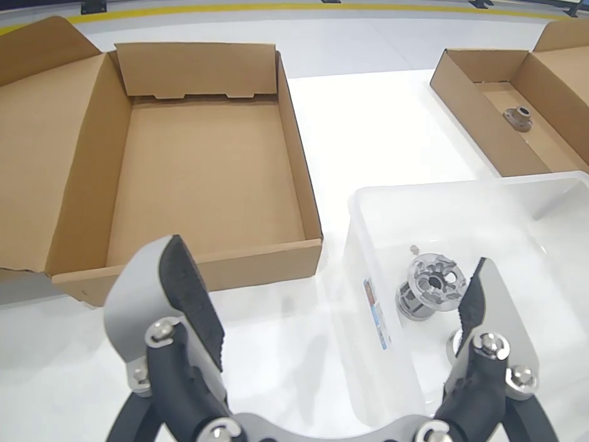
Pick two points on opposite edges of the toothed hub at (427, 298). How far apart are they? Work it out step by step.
Real size ≈ 7.1 cm
Endpoints: (417, 321), (447, 257)
Apparent size = √((447 - 417)² + (321 - 257)²) = 71 px
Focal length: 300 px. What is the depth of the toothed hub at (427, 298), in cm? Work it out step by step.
Distance from the camera = focal length · real size / apparent size = 300 · 7.1 / 71 = 30.0 cm
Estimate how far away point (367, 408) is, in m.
0.267
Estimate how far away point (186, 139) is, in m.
0.390
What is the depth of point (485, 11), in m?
1.869
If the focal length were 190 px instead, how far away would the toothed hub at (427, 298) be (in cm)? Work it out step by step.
Distance from the camera = focal length · real size / apparent size = 190 · 7.1 / 71 = 19.0 cm
